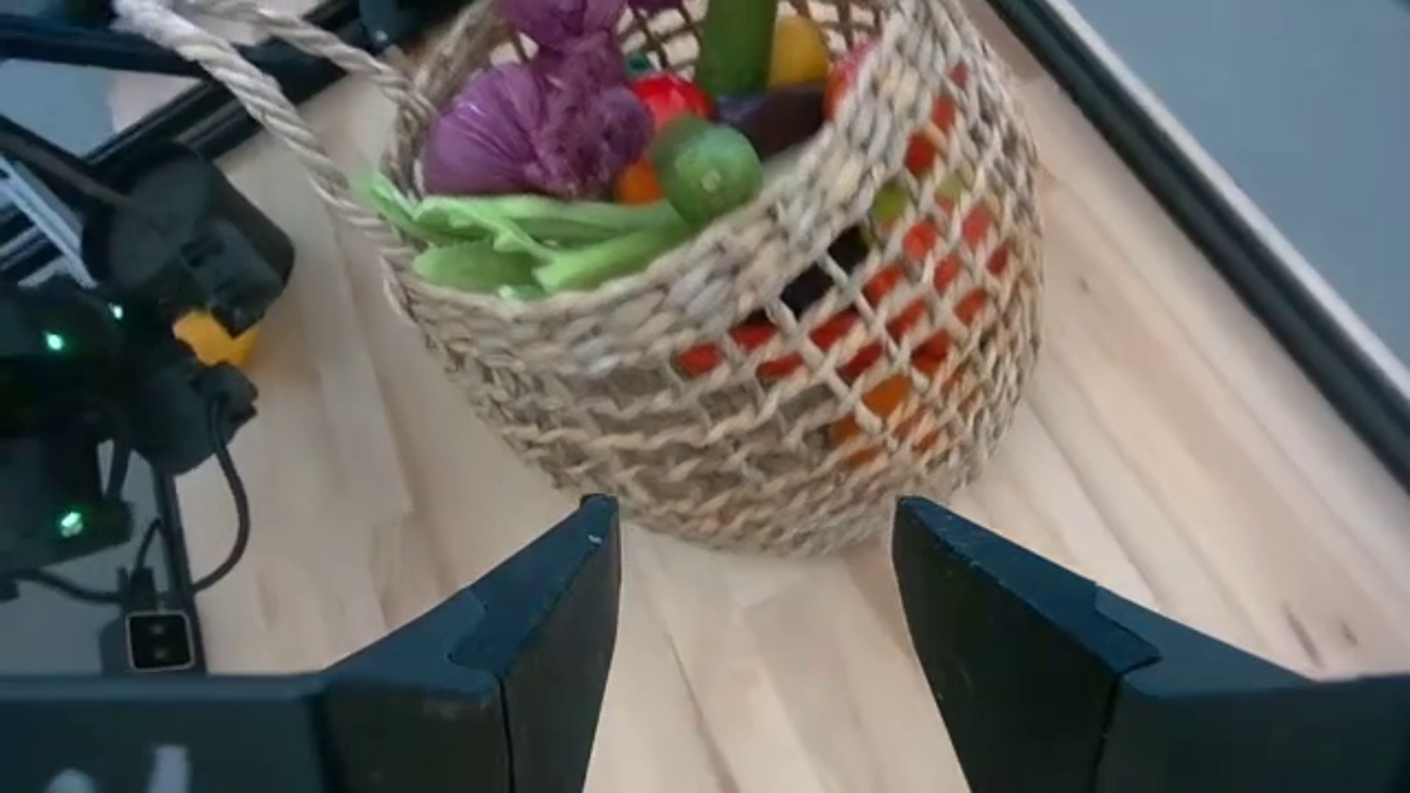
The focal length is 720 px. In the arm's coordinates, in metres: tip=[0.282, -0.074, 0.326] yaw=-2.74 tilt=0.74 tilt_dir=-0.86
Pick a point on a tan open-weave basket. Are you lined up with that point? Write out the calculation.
Tan open-weave basket: pixel (752, 461)
Going straight down, the gripper lands at: (872, 614)
Error right in the picture: about -0.037 m
Error up in the picture: about 0.055 m
Picture right, in the arm's axes = (cos(yaw), sin(yaw)) = (cos(-2.74), sin(-2.74)) = (-0.920, -0.391)
Picture up, in the arm's axes = (-sin(yaw), cos(yaw)) = (0.391, -0.920)
Move = error right * picture right + error up * picture up = -0.037 * (-0.920, -0.391) + 0.055 * (0.391, -0.920) = (0.056, -0.036) m
Goal = tip + move = (0.282, -0.074) + (0.056, -0.036) = (0.338, -0.110) m
Distance to move = sqrt(0.056^2 + (-0.036)^2) = 0.067 m
Lined up (within 0.02 m)? 0.067 >= 0.02, so no
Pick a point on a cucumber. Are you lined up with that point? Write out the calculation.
Cucumber: pixel (701, 155)
Going straight down, the gripper lands at: (872, 614)
Error right in the picture: about -0.033 m
Error up in the picture: about 0.137 m
Picture right, in the arm's axes = (cos(yaw), sin(yaw)) = (cos(-2.74), sin(-2.74)) = (-0.920, -0.391)
Picture up, in the arm's axes = (-sin(yaw), cos(yaw)) = (0.391, -0.920)
Move = error right * picture right + error up * picture up = -0.033 * (-0.920, -0.391) + 0.137 * (0.391, -0.920) = (0.084, -0.113) m
Goal = tip + move = (0.282, -0.074) + (0.084, -0.113) = (0.366, -0.187) m
Distance to move = sqrt(0.084^2 + (-0.113)^2) = 0.141 m
Lined up (within 0.02 m)? 0.141 >= 0.02, so no
